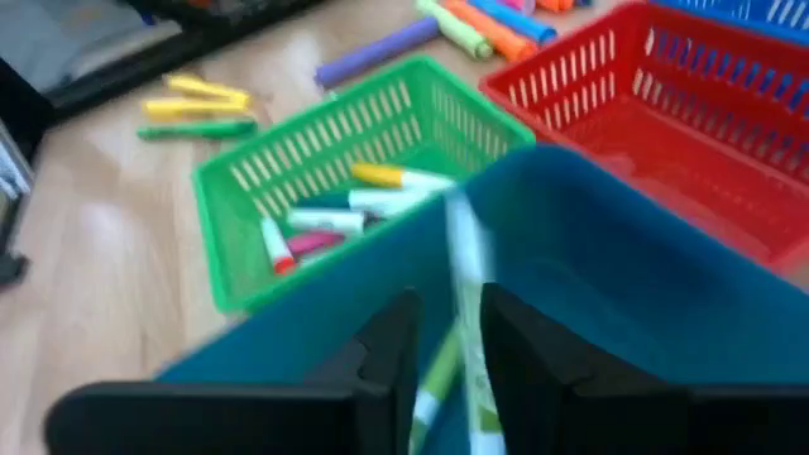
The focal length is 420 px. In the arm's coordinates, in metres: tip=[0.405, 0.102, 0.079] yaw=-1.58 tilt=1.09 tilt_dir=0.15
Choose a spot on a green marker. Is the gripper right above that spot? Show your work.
Green marker: at (223, 128)
Spot straight below the gripper: (490, 403)
Error right in the image ≈ -0.190 m
Error up in the image ≈ 0.234 m
Image right, in the arm's axes = (cos(yaw), sin(yaw)) = (cos(-1.58), sin(-1.58)) = (-0.009, -1.000)
Image up, in the arm's axes = (-sin(yaw), cos(yaw)) = (1.000, -0.009)
Move = error right × image right + error up × image up = -0.190 × (-0.009, -1.000) + 0.234 × (1.000, -0.009) = (0.236, 0.188) m
Goal = tip + move = (0.405, 0.102) + (0.236, 0.188) = (0.641, 0.290) m
Distance to move = √(0.236² + 0.188²) = 0.302 m
Lined up (within 0.02 m)? 0.302 ≥ 0.02, so no
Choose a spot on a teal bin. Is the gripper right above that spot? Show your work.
Teal bin: at (602, 259)
Spot straight below the gripper: (490, 403)
Error right in the image ≈ 0.057 m
Error up in the image ≈ 0.048 m
Image right, in the arm's axes = (cos(yaw), sin(yaw)) = (cos(-1.58), sin(-1.58)) = (-0.009, -1.000)
Image up, in the arm's axes = (-sin(yaw), cos(yaw)) = (1.000, -0.009)
Move = error right × image right + error up × image up = 0.057 × (-0.009, -1.000) + 0.048 × (1.000, -0.009) = (0.047, -0.057) m
Goal = tip + move = (0.405, 0.102) + (0.047, -0.057) = (0.452, 0.045) m
Distance to move = √(0.047² + (-0.057)²) = 0.074 m
Lined up (within 0.02 m)? 0.074 ≥ 0.02, so no
